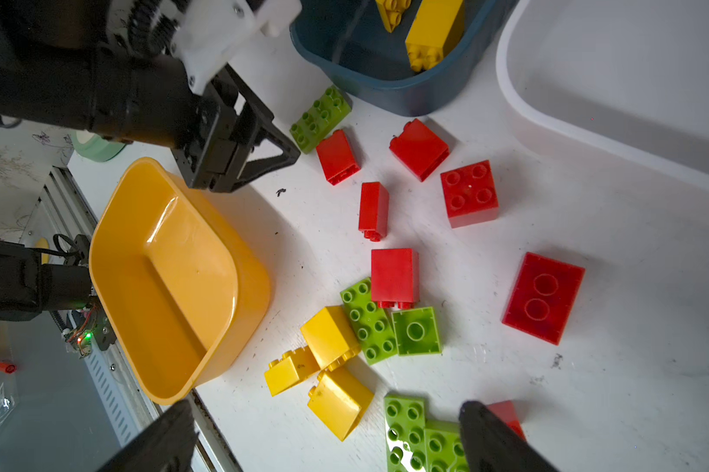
### Compare the red lego at (548, 282) and the white container at (617, 65): which is nearer the fingertips?
The red lego

